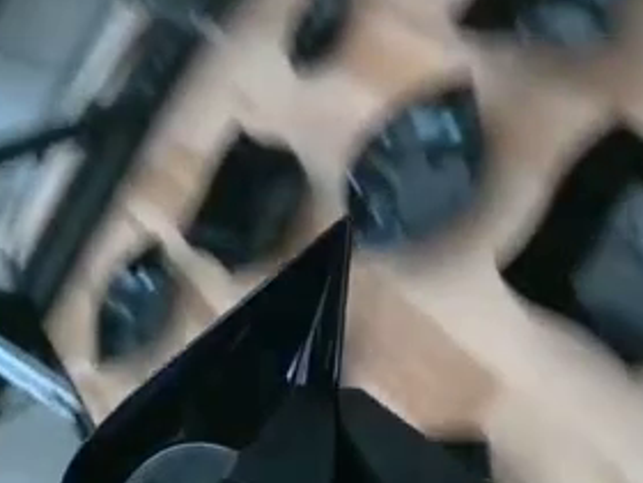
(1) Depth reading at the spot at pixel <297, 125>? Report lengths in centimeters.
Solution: 53.1
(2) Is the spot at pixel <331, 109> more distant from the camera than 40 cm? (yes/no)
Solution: Yes.
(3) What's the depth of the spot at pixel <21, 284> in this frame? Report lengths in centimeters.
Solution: 71.5
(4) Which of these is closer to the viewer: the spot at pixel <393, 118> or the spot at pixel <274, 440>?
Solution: spot at pixel <274, 440>
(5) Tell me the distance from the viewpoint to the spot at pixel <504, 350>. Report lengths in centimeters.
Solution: 37.1
